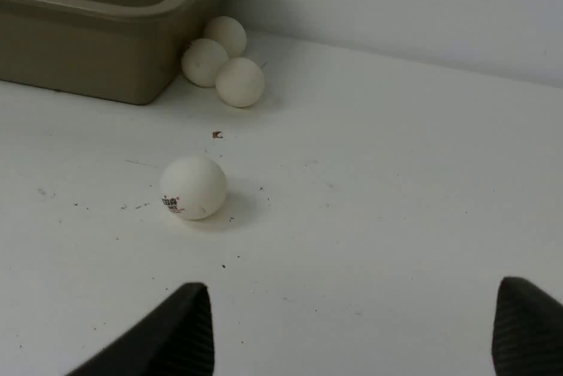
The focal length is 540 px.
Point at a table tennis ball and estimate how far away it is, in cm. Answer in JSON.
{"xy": [194, 182], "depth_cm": 32.8}
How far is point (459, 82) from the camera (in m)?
0.560
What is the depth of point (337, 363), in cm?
27.7
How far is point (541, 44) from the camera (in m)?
0.558
